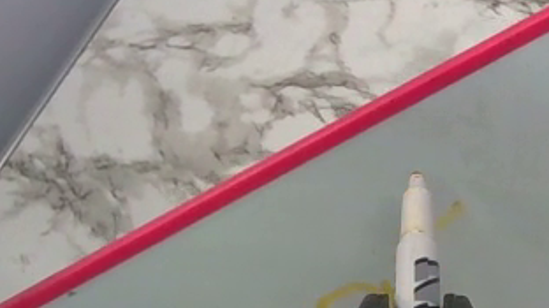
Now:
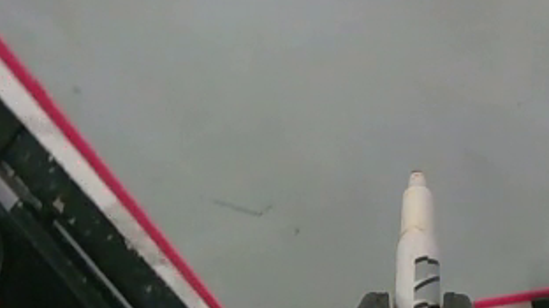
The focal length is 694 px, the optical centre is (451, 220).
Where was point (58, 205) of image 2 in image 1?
out of view
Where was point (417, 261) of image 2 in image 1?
moved
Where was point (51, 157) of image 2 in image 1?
out of view
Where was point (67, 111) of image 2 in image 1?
out of view
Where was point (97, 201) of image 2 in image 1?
out of view
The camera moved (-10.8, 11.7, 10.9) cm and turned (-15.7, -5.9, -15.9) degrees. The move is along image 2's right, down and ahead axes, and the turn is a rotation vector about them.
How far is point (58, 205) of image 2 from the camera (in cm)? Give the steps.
Match in image 1: out of view, so can't triangulate
Depth by eye ≈ 43.2 cm
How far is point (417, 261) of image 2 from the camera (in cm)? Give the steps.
Match in image 1: it moved, so can't triangulate
Depth by eye ≈ 15.4 cm
